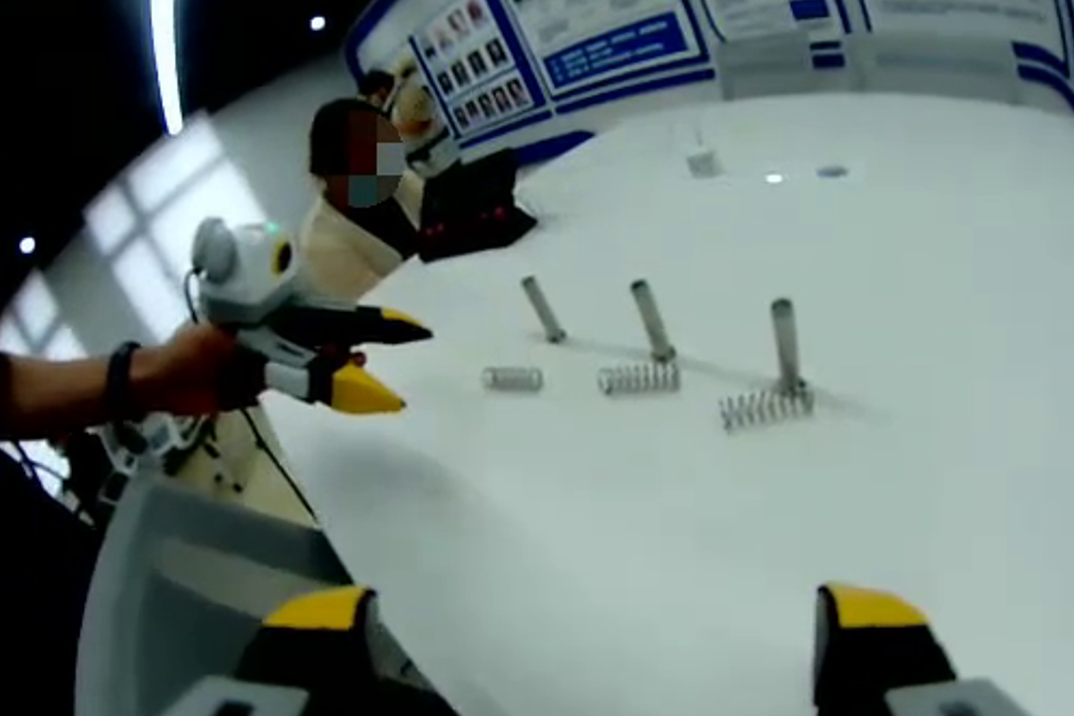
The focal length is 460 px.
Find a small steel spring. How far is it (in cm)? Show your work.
Location: (631, 379)
Edges: (598, 381), (678, 376)
Size in pixels = √((678 - 598)² + (381 - 376)²) = 80 px
Real size ≈ 5.2 cm
Distance = focal length · real size / size in pixels = 460 · 5.2 / 80 = 29.9 cm
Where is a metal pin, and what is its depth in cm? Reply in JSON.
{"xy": [555, 332], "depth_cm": 36.2}
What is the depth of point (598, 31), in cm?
199.1
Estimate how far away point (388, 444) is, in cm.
34.7
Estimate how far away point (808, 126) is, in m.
0.615
